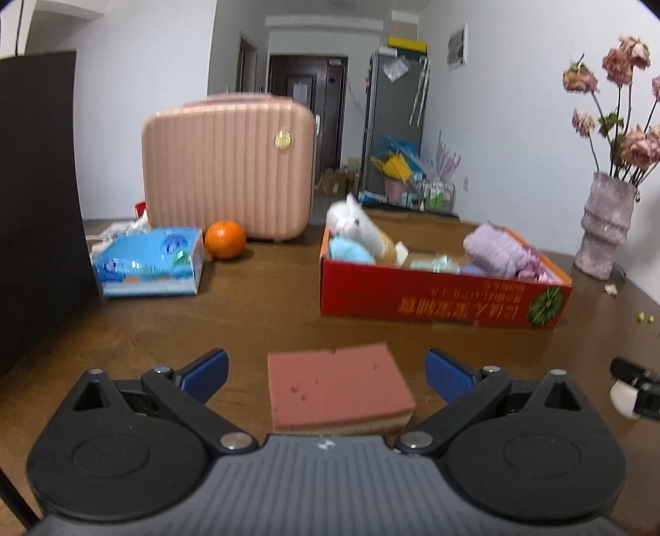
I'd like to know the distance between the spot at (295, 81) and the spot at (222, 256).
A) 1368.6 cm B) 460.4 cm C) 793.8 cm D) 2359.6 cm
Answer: B)
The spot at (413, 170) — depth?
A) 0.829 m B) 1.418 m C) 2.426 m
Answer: C)
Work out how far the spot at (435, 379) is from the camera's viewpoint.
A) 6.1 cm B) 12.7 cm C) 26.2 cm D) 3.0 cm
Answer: B)
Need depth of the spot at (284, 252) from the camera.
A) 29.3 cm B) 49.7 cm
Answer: B)
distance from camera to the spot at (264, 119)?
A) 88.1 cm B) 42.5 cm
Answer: B)
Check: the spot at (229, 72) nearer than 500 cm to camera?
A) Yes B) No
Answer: A)
